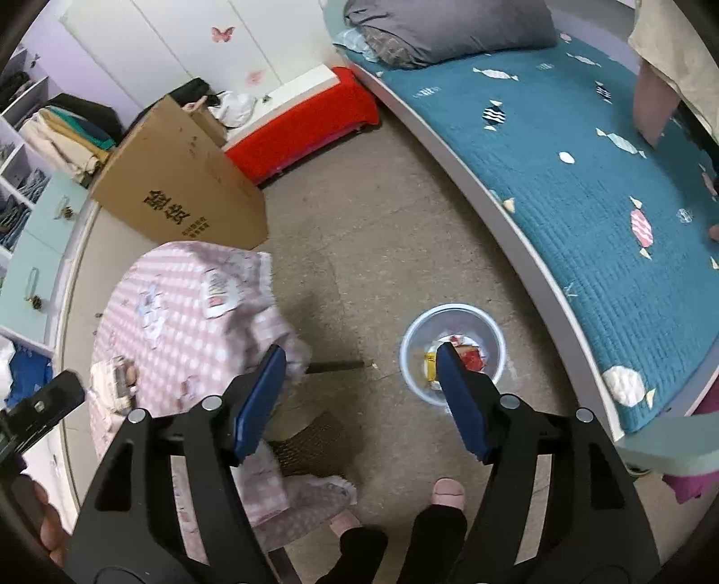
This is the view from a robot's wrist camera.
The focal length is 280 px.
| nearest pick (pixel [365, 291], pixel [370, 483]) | pixel [370, 483] |
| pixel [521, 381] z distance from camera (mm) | 723 |
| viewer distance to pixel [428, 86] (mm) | 764 |
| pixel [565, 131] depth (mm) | 529 |
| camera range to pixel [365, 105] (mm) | 1226 |
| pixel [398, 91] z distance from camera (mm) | 828 |
